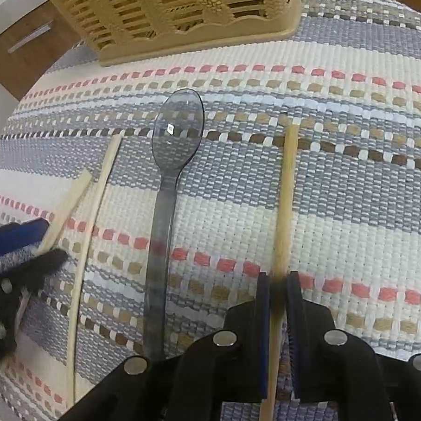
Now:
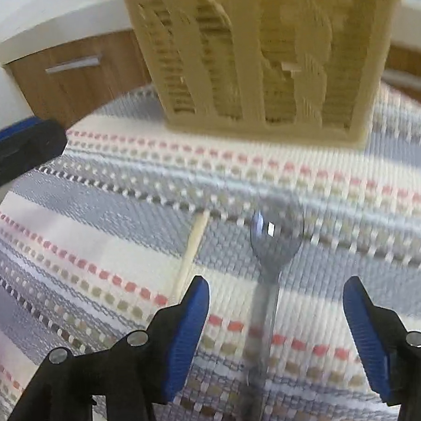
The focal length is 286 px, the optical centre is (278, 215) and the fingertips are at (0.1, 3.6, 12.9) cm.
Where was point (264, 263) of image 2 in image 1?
[161, 170]
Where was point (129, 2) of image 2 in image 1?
out of view
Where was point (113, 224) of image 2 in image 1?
[52, 165]
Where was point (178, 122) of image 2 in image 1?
[106, 56]
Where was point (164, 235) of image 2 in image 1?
[88, 163]
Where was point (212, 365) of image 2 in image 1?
[121, 287]
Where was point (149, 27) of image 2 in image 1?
out of view
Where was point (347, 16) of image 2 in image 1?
out of view
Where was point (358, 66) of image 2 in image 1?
out of view
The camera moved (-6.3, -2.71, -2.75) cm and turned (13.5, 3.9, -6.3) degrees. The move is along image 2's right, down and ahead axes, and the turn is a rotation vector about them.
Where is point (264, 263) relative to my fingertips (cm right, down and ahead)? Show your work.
Same point in image 1: (161, 170)
Lens distortion: large, but it mostly cancels out here
Corrected for the turn = (161, 170) rotated by (-13.5, -3.9, 6.3) degrees = (142, 224)
Shift in x = 142 - 264 = -122 px
Pixels from centre = 142 - 278 = -136 px
Depth = (focal length × move right - pixels from centre × move ahead) / shift = (286 × (-6.3) - (-136) × (-2.75)) / (-122) = (-1801.8 - 374) / (-122) = -2175.8 / (-122) = 17.8 cm
Right of the camera = (x - centre x) × depth / focal length = (264 - 278) × 17.8 / 286 = -0.9 cm
Down from the camera = (y - centre y) × depth / focal length = (263 - 215) × 17.8 / 286 = 3.0 cm
Offset = (right, down, depth) - fingertips = (-0.9, 3.0, 17.8) - (0.1, 3.6, 12.9) = (-1.0, -0.6, 4.9) cm
Between the fingers? no
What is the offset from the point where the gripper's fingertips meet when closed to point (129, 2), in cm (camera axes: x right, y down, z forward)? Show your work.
Same point in image 1: out of view, so can't triangulate
Depth by eye ≈ 13.5 cm
Right of the camera ≈ -10.2 cm
Down from the camera ≈ -14.6 cm
Offset = (right, down, depth) - fingertips = (-10.2, -14.6, 13.5) - (0.1, 3.6, 12.9) = (-10.3, -18.2, 0.6) cm
Between the fingers? no
